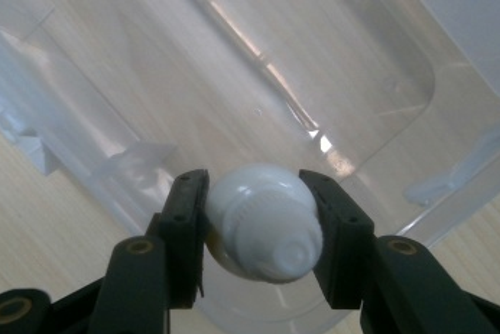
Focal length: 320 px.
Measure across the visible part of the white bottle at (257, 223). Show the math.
Physical size ≈ 2.6 cm
Endpoints: (215, 225), (317, 221)
Size in pixels = √((317 − 215)² + (225 − 221)²) = 102 px
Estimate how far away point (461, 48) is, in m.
0.203
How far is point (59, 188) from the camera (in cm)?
21.6
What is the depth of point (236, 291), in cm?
21.6
